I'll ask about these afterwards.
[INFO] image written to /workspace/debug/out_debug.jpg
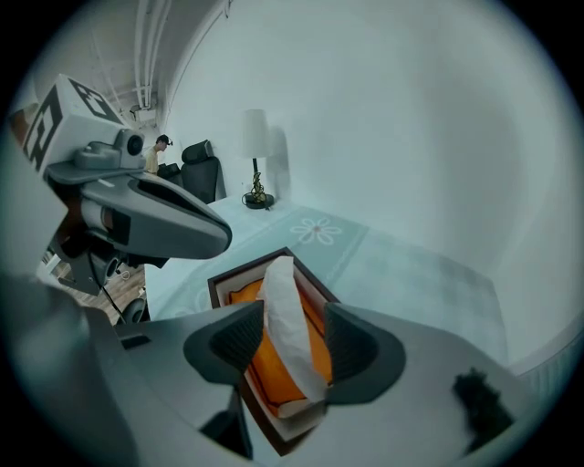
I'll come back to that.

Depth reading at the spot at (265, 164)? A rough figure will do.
63 cm
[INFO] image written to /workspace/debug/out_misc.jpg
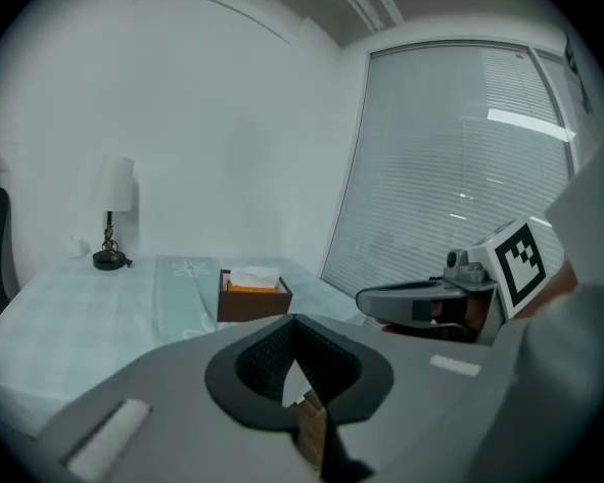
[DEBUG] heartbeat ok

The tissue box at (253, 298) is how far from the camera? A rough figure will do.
37 cm
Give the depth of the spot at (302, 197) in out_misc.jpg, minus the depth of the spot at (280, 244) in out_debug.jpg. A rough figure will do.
59 cm
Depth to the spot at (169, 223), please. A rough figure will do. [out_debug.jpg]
6 cm
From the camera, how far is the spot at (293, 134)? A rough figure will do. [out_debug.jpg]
46 cm
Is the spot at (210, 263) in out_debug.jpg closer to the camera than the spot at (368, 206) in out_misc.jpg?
Yep
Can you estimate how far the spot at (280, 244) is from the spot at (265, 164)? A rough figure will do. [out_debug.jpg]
46 cm
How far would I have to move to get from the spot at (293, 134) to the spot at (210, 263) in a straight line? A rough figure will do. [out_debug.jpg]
52 cm
